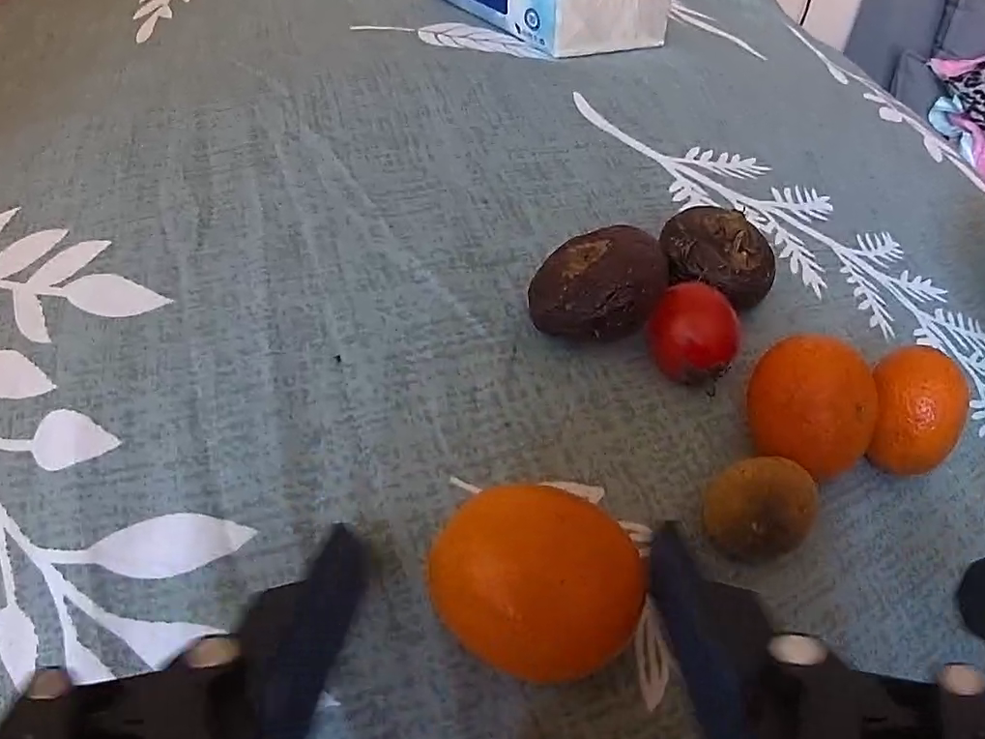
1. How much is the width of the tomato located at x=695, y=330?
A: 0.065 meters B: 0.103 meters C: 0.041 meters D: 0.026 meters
D
